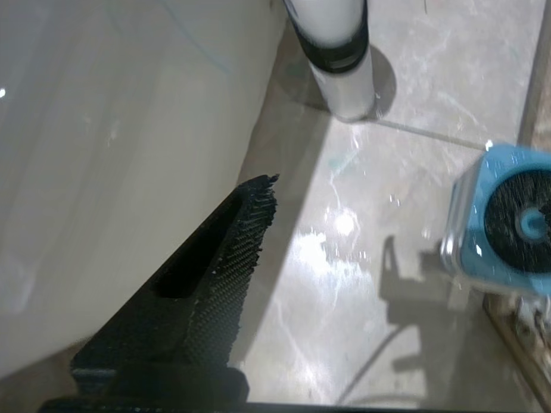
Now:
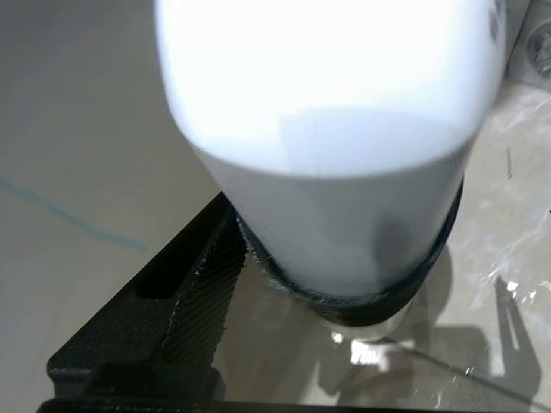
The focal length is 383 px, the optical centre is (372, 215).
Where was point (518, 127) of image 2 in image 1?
out of view
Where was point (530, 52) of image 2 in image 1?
out of view
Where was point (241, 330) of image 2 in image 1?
[282, 125]
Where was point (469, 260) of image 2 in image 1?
[404, 67]
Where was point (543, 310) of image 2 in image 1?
[447, 89]
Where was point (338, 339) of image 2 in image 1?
[335, 122]
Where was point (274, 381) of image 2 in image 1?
[306, 147]
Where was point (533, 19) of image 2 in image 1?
out of view
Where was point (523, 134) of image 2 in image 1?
out of view
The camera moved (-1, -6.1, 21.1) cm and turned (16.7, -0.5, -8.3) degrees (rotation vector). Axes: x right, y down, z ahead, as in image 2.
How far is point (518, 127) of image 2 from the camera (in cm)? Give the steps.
Match in image 1: out of view, so can't triangulate
Estimated depth ≈ 29.3 cm
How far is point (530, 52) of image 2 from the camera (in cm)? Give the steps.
Match in image 1: out of view, so can't triangulate
Estimated depth ≈ 31.9 cm
